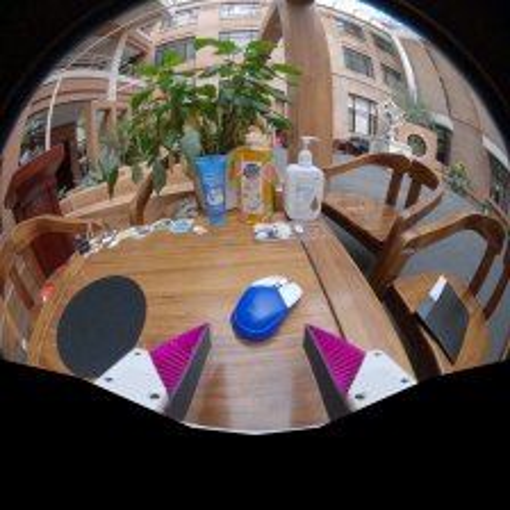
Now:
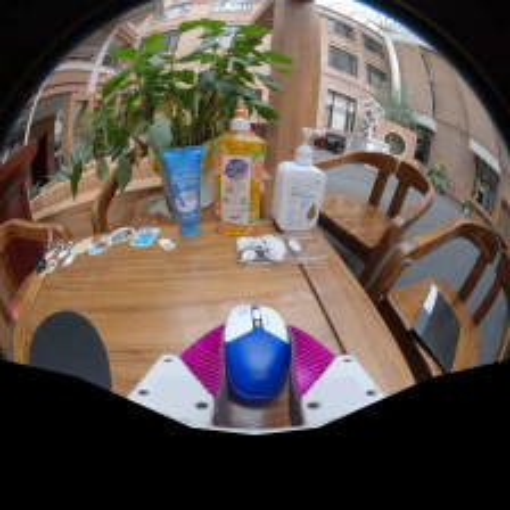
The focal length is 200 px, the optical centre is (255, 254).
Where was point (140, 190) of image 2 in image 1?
[172, 194]
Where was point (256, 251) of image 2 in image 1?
[267, 232]
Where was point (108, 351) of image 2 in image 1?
[147, 298]
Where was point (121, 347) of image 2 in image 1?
[159, 294]
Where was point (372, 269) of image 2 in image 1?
[382, 262]
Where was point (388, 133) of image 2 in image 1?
[409, 134]
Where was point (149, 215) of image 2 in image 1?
[179, 215]
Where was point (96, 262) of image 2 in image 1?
[140, 243]
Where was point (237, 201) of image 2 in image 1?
[254, 196]
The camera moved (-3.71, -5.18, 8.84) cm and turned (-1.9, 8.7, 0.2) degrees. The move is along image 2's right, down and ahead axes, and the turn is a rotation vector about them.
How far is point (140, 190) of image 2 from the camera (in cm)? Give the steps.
Same point in image 1: (172, 194)
Lens distortion: too large to triangulate
Depth by eye ≈ 115.2 cm
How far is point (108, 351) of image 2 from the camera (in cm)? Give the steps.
Same point in image 1: (147, 298)
Lens distortion: too large to triangulate
Depth by eye ≈ 16.0 cm
